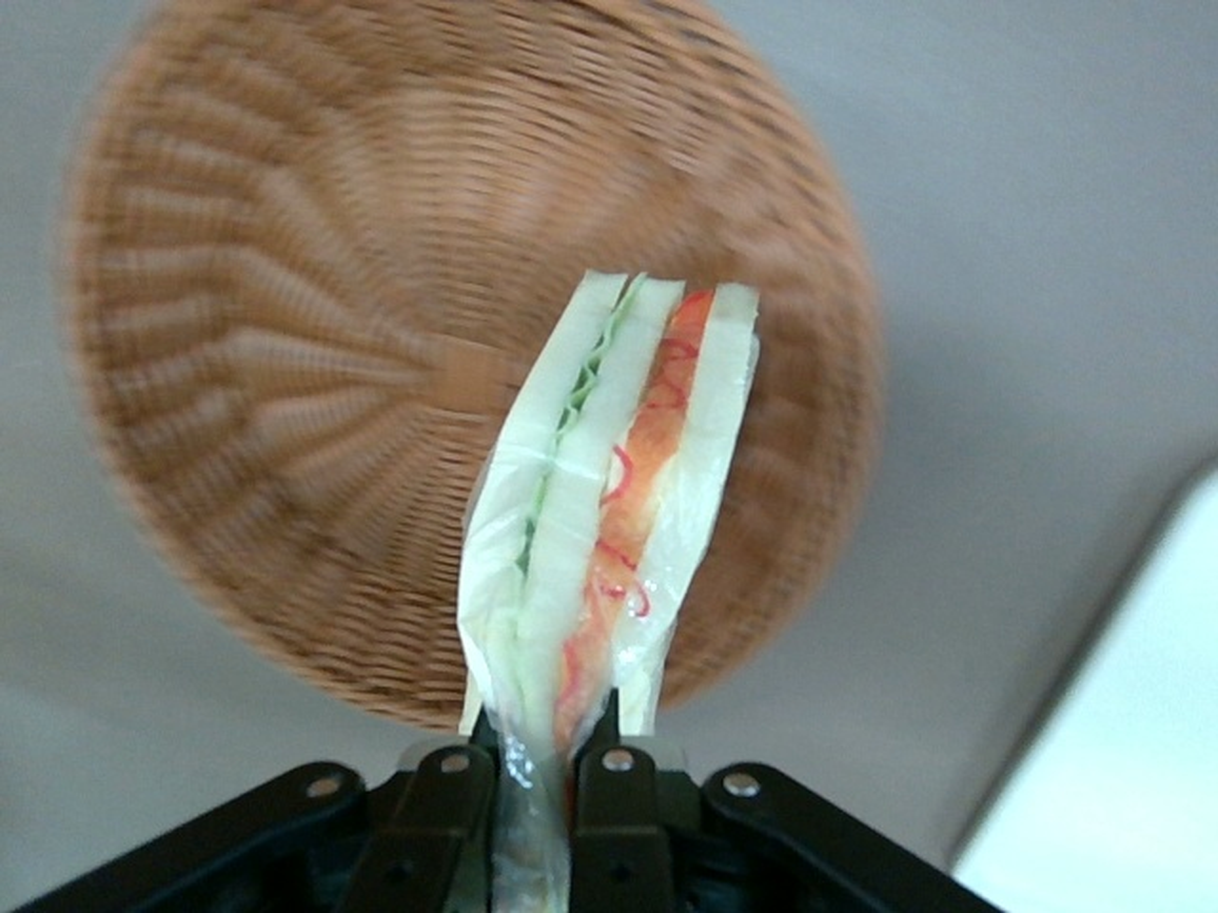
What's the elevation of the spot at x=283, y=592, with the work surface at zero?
3.8 centimetres
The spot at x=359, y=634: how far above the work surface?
3.6 centimetres
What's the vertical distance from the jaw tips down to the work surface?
16.3 centimetres
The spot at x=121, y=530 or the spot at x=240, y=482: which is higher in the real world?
the spot at x=240, y=482
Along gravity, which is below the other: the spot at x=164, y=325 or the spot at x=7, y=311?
the spot at x=7, y=311
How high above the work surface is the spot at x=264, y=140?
2.1 centimetres
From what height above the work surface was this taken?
29.4 centimetres
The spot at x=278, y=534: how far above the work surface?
2.5 centimetres
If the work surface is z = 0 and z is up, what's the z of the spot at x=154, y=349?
3.7 centimetres
